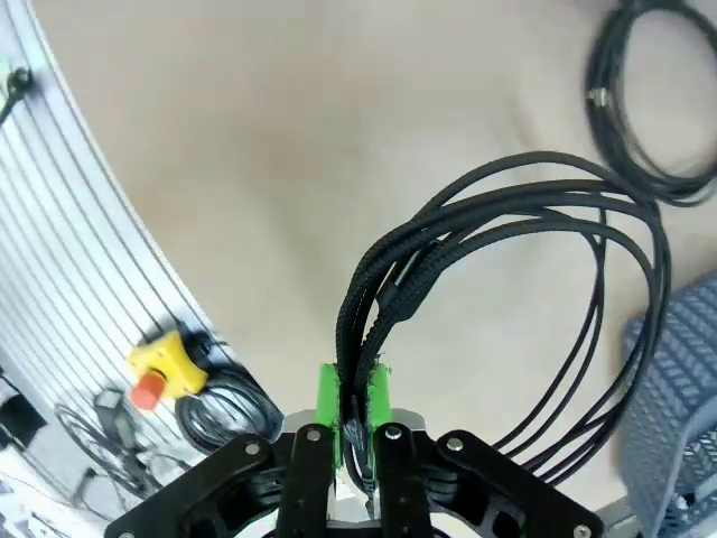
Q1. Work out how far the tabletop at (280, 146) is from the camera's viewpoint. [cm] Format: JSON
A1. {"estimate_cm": 24.6}

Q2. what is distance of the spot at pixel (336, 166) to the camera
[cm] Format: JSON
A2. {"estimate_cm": 25.2}

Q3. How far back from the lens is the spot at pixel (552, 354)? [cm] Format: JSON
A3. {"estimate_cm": 31.7}

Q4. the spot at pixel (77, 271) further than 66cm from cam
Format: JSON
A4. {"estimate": false}

